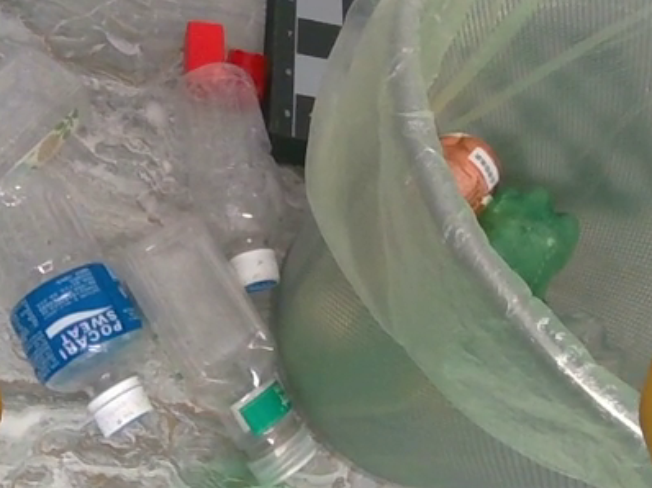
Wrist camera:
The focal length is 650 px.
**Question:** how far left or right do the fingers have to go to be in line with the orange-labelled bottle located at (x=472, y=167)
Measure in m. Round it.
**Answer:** 0.10 m right

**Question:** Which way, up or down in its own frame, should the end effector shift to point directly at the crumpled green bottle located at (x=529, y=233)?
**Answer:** down

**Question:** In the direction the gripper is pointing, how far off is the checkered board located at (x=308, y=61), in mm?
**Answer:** 432 mm

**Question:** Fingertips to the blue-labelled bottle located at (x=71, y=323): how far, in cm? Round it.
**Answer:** 29 cm

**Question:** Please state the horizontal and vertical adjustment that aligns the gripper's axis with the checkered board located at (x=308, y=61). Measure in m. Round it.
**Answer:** 0.01 m left, then 0.09 m down

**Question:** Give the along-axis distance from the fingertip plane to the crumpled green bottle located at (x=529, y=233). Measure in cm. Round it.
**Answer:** 28 cm

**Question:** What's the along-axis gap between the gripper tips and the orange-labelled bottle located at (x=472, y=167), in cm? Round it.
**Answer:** 30 cm

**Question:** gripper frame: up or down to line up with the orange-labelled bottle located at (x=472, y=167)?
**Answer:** down

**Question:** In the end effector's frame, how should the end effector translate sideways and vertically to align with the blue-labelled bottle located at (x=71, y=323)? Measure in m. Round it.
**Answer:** 0.13 m left, then 0.16 m down

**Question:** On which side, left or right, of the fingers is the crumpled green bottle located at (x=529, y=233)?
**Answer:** right

